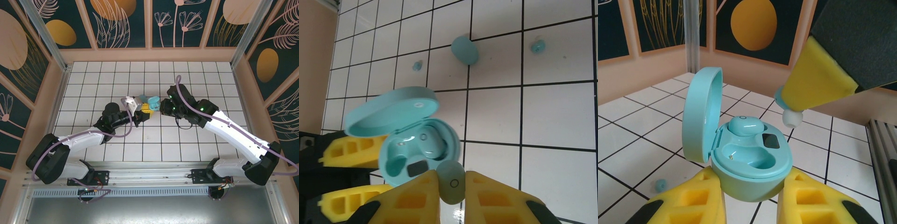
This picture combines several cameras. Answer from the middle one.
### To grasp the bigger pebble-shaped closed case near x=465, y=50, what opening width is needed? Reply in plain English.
Just about 42 millimetres.

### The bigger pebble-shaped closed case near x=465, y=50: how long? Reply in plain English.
62 millimetres end to end.

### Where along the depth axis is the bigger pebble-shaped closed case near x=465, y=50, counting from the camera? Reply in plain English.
Maybe 348 millimetres.

